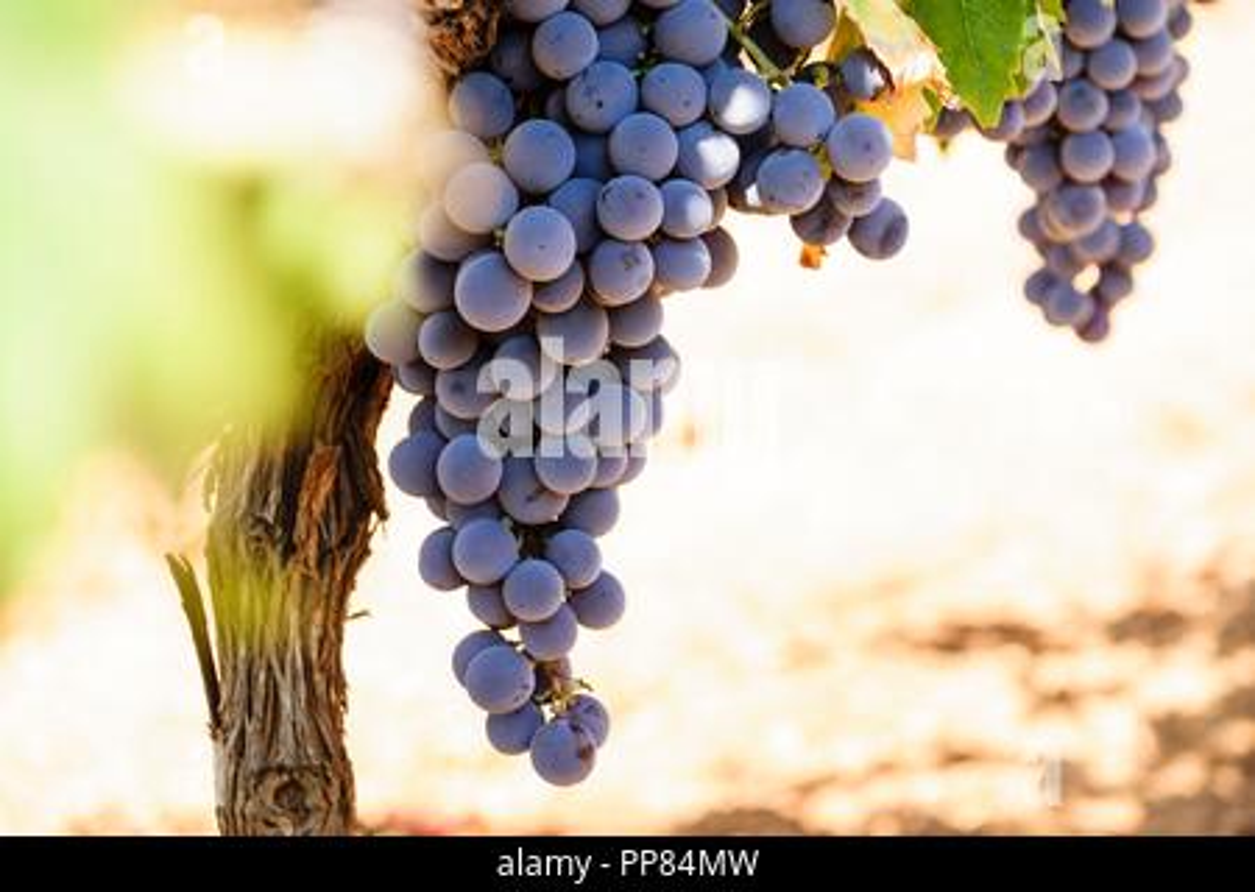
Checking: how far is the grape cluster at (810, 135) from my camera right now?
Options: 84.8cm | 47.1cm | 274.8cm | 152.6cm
47.1cm
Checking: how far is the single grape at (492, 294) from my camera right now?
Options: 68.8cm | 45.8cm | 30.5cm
45.8cm
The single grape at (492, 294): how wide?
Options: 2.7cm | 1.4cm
1.4cm
